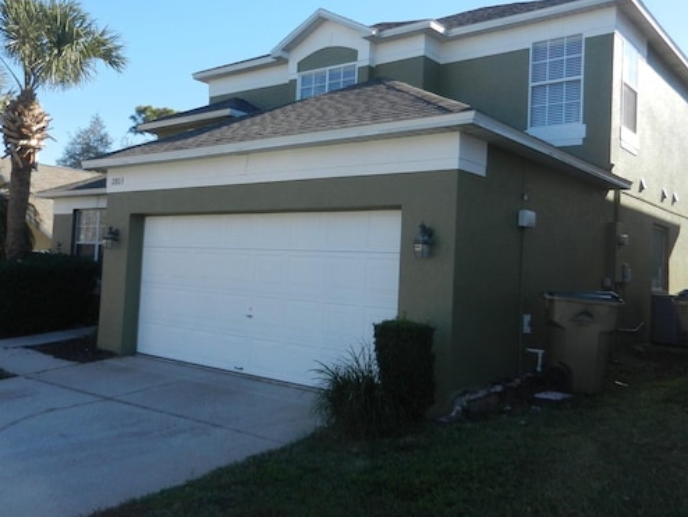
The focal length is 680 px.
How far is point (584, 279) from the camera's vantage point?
1072 centimetres

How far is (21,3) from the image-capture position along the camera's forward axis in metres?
13.0

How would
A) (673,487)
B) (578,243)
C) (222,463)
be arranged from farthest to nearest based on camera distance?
(578,243) → (222,463) → (673,487)

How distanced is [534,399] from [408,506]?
3.86 metres

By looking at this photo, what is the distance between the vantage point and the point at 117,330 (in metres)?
10.9

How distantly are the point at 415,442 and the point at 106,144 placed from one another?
53667 mm

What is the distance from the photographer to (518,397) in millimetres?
8122

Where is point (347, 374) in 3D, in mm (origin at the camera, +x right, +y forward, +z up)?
(31, 6650, -1126)

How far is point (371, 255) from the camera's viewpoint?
819cm

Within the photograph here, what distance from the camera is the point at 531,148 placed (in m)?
8.31

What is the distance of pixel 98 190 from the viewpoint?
55.3 ft

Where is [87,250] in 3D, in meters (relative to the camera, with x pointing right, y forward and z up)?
(-6.86, 17.73, 0.22)

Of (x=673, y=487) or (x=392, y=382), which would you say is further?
(x=392, y=382)

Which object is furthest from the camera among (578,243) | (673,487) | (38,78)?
(38,78)

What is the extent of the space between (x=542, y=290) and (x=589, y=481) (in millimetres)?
4642

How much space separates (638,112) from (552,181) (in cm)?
391

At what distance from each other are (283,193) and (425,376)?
3.29 metres

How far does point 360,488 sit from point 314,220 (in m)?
4.38

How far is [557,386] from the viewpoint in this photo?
8560 millimetres

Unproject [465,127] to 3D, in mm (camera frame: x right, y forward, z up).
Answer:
(1296, 7229, 1398)

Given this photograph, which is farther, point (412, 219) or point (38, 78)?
point (38, 78)

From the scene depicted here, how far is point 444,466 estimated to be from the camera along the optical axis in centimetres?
535

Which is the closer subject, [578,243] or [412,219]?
[412,219]
